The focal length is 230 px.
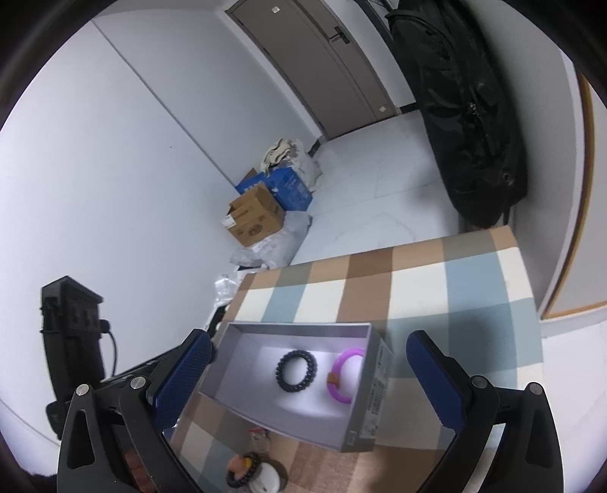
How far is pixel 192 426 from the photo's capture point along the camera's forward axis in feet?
0.82

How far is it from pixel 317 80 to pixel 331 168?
3.473ft

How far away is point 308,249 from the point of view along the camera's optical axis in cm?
115.0

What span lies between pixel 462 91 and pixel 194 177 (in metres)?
1.25

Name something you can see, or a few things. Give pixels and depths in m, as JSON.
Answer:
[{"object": "grey box", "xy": [296, 328], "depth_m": 0.207}]

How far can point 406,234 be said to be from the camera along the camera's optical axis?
0.86m

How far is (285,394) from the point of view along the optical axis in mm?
223

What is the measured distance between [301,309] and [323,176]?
60.30 inches

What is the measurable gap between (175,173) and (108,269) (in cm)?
58.5

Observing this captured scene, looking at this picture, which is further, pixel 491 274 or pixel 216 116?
pixel 216 116

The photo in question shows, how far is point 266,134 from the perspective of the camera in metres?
1.63

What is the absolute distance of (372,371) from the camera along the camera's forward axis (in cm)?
15.2

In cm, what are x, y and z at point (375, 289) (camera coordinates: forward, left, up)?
(25.8, -7.5, -2.9)

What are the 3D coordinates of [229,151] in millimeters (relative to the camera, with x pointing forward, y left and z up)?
(1322, 517, 726)

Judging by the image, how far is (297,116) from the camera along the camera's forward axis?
80.85 inches

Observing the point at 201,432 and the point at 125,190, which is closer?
the point at 201,432

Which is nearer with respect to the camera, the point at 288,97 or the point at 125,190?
the point at 125,190

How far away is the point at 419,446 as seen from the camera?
12.3 centimetres
